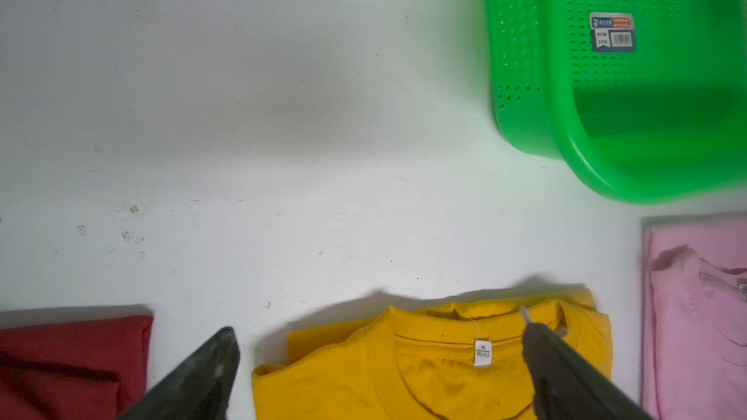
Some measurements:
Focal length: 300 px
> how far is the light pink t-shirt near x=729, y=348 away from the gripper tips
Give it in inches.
about 16.5 in
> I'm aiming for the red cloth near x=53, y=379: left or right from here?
left
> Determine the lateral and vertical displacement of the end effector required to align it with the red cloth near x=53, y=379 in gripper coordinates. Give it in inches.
left by 6.7 in, then down by 2.7 in
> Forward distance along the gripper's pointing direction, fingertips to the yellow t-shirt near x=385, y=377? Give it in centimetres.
about 5.7 cm
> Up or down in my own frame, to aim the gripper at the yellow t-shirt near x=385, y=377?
down
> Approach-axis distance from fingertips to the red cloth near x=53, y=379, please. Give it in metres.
about 0.028 m
